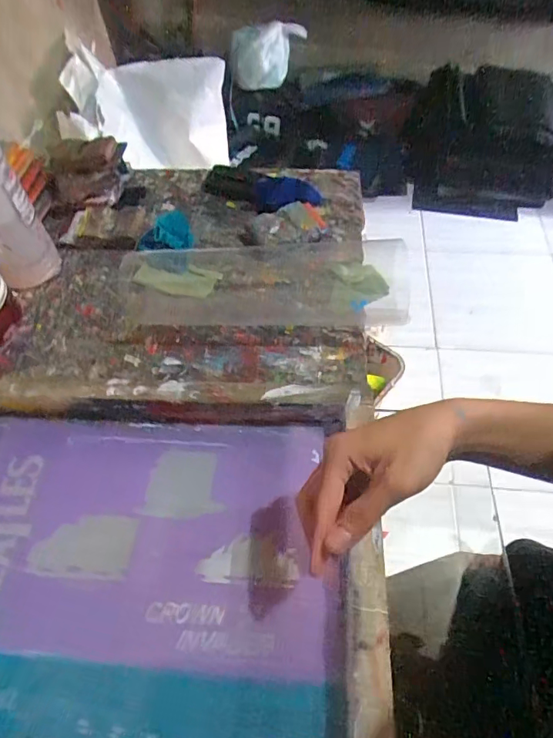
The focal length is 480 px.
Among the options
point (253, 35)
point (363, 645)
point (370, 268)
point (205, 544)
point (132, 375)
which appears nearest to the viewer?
point (363, 645)

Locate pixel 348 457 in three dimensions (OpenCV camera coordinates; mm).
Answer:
(51, 63, 340)

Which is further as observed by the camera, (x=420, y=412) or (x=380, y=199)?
(x=380, y=199)

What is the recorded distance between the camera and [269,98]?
1703 mm

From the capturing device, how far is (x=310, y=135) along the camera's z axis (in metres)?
1.861

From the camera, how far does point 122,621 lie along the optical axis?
1.301 ft

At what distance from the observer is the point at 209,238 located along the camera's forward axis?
0.660 m

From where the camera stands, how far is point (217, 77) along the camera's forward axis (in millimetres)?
876

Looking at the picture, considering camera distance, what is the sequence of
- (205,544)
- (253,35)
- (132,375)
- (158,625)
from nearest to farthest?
(158,625), (205,544), (132,375), (253,35)

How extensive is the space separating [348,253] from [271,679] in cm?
48.8

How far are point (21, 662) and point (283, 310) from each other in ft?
1.374

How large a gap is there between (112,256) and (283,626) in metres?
0.476

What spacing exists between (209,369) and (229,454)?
10.7 centimetres

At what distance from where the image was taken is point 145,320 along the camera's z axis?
0.576 m

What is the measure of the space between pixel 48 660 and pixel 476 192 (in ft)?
5.543

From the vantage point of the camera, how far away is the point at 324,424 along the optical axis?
0.487m

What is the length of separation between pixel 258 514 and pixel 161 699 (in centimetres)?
15.9

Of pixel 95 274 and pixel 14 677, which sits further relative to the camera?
pixel 95 274

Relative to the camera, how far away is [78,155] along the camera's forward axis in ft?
2.120

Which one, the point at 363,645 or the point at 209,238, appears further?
the point at 209,238

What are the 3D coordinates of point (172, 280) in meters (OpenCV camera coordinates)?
(-0.131, -0.111, 0.602)

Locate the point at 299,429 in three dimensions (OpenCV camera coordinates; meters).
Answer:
(0.023, 0.062, 0.489)

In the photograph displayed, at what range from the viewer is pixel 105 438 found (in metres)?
0.483
